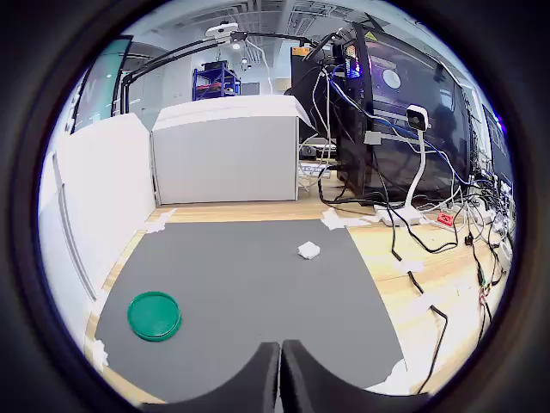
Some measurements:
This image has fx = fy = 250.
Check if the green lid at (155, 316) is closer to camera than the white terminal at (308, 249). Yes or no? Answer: yes
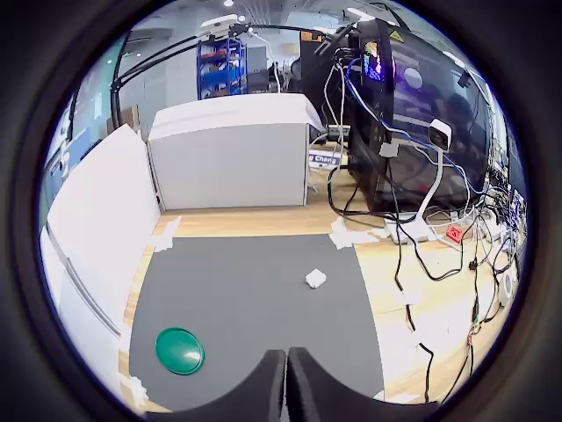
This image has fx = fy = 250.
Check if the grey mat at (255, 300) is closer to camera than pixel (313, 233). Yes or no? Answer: yes
